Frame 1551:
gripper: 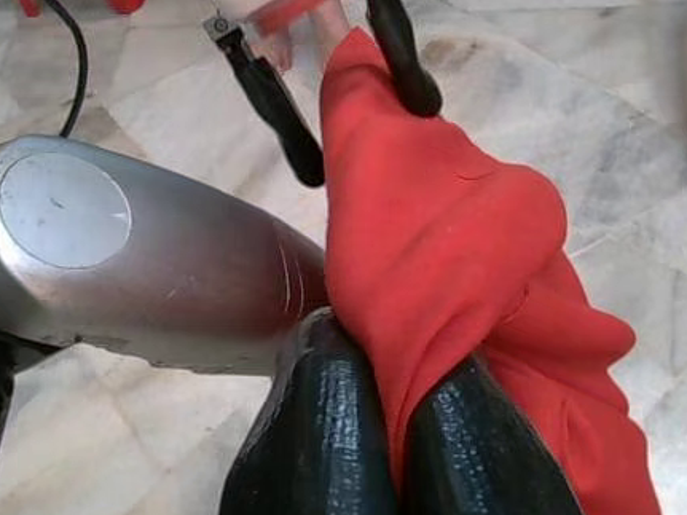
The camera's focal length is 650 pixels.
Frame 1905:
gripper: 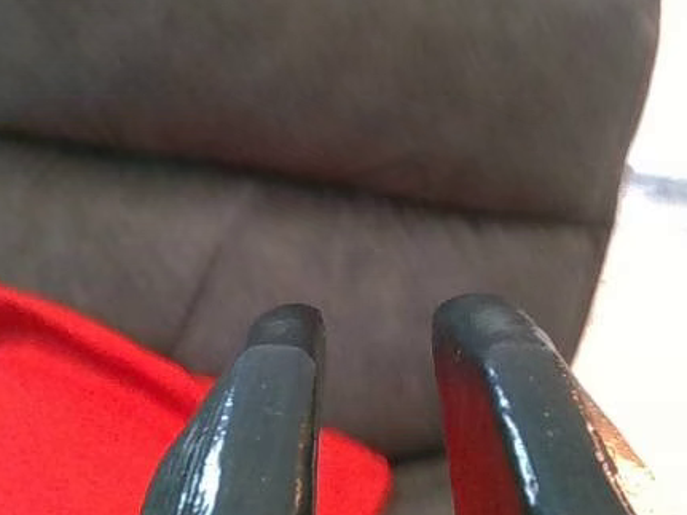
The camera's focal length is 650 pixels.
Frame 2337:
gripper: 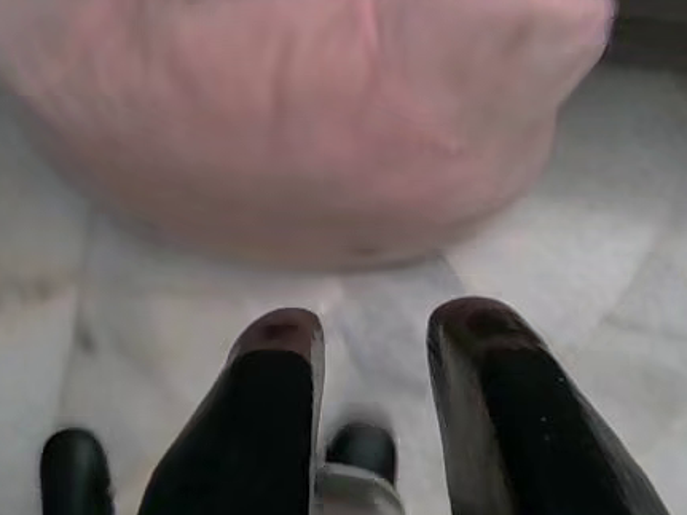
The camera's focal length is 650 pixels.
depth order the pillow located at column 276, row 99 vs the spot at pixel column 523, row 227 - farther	spot at pixel column 523, row 227
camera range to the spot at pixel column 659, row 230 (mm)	650
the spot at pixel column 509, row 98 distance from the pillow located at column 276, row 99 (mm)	133
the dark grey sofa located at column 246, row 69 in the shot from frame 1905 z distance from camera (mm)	469
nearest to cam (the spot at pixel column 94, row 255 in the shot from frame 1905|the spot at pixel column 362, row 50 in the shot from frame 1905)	spot at pixel column 362, row 50 in the shot from frame 1905
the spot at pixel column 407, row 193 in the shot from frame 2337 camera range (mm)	422
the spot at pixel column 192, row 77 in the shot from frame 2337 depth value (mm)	376
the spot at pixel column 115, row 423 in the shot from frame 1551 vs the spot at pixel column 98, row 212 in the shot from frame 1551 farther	spot at pixel column 115, row 423 in the shot from frame 1551
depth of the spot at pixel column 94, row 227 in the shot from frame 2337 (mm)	675
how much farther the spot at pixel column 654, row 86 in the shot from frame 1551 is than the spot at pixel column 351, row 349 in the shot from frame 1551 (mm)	969
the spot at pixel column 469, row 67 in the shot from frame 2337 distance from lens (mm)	354
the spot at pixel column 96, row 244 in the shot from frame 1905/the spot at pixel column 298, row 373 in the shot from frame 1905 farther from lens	spot at pixel column 96, row 244 in the shot from frame 1905
